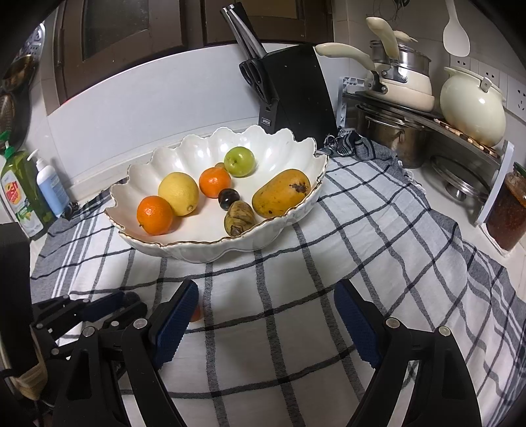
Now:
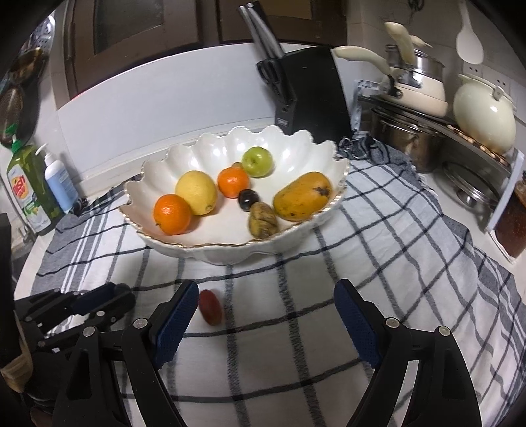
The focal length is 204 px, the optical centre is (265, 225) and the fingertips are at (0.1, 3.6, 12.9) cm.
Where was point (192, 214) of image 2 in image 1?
[174, 215]
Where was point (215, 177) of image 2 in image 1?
[197, 178]
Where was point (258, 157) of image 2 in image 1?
[240, 157]
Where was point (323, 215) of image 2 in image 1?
[297, 211]
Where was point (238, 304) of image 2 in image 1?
[216, 301]
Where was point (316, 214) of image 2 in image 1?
[290, 210]
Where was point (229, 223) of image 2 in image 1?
[211, 223]
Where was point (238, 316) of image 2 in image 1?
[216, 313]
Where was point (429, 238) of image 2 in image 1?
[414, 233]
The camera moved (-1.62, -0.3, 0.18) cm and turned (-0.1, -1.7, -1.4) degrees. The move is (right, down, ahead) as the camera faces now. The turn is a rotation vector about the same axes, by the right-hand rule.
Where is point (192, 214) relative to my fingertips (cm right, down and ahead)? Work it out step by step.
Match in image 1: (174, 215)
Lens distortion: too large to triangulate
Depth ~ 23.5 cm
Right of the camera ~ -8.9 cm
Down from the camera ~ -1.4 cm
From the fingertips = (right, down, depth) - fingertips = (-8.9, -1.4, 23.5) - (0.1, 3.6, 12.9) = (-9.0, -5.0, 10.6) cm
Would the fingertips close on that exact spot? no
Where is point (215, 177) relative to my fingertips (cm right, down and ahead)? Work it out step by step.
Match in image 1: (197, 178)
Lens distortion: small
Corrected for the turn = (197, 178) rotated by (0.1, 1.7, 1.4) degrees = (205, 177)
Disparity in x = 205 - 215 = -10 px
Pixels from centre = 205 - 265 = -60 px
Depth = (focal length * move right - pixels from centre * move ahead) / disparity = (204 * (-1.62) - (-60) * 0.18) / (-10) = (-330.48 - (-10.8)) / (-10) = -319.68 / (-10) = 32.0 cm
Right of the camera ~ -8.2 cm
Down from the camera ~ -7.9 cm
From the fingertips = (right, down, depth) - fingertips = (-8.2, -7.9, 32.0) - (0.1, 3.6, 12.9) = (-8.3, -11.5, 19.1) cm
Would the fingertips close on that exact spot? no
